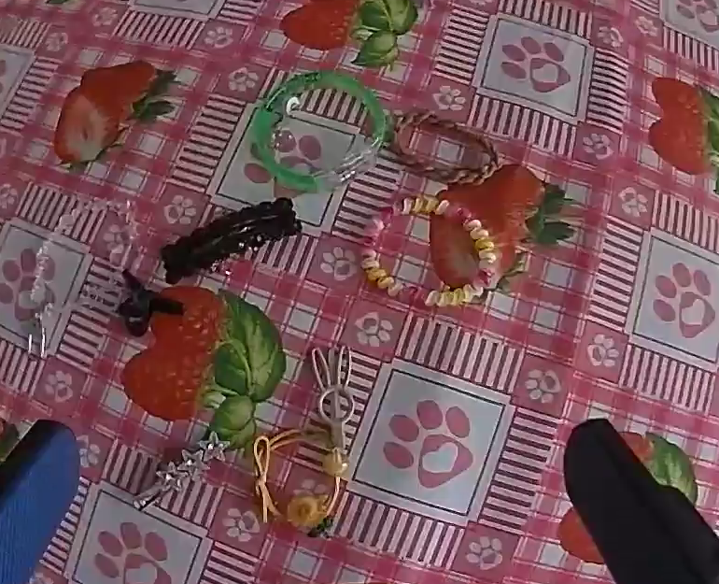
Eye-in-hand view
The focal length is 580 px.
The image puts the point at (664,18) at a depth of 35.9 centimetres.
The distance from the camera to the point at (646,342) is 30.5 centimetres.
The image puts the point at (127,285) at a depth of 31.3 centimetres.
From the lens, the point at (159,481) is about 28.7 centimetres away.
The direct distance between the point at (127,285) and the point at (160,78) works out to 14.2 centimetres.
Of the point at (160,78) and the point at (71,524), the one farther from the camera is the point at (160,78).
